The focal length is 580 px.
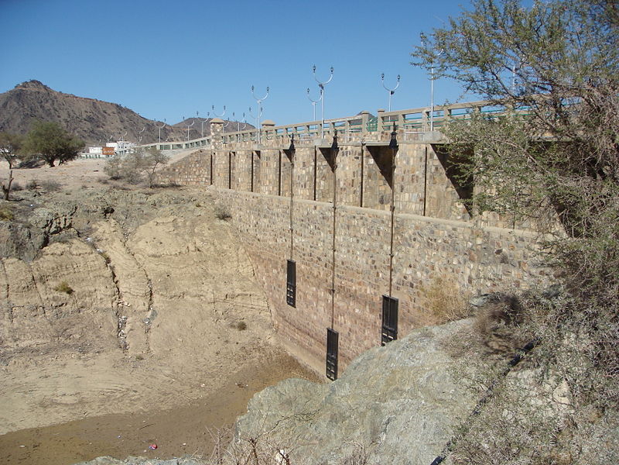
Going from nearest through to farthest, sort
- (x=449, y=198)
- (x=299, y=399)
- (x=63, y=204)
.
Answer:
(x=299, y=399) → (x=449, y=198) → (x=63, y=204)

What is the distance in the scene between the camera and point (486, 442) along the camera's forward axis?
669cm

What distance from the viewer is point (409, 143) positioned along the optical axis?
1420 centimetres

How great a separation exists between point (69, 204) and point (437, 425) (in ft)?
64.1

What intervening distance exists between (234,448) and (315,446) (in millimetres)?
1905

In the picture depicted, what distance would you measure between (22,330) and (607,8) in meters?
18.0

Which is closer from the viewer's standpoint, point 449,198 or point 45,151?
point 449,198

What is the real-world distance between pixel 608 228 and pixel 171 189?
22.7 meters

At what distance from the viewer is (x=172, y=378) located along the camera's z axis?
57.8 ft

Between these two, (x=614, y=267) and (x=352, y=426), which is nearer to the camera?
(x=614, y=267)

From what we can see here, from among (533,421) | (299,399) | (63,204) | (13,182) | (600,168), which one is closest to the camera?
(533,421)

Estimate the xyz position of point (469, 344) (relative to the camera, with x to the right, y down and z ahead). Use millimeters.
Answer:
(2630, 1840, 9477)

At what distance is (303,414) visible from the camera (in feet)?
33.1

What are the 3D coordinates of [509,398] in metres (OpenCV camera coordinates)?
(2.55, 2.12, 7.35)

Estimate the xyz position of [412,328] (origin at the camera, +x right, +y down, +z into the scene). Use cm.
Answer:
(249, 232, 1387)

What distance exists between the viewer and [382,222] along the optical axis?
1481cm

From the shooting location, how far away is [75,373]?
680 inches

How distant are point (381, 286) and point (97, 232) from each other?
12.8m

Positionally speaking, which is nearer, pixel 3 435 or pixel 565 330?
pixel 565 330

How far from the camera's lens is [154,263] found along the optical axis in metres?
21.9

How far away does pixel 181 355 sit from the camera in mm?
18891

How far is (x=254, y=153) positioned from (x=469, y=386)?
1684 cm

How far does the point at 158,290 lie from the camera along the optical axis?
2109cm
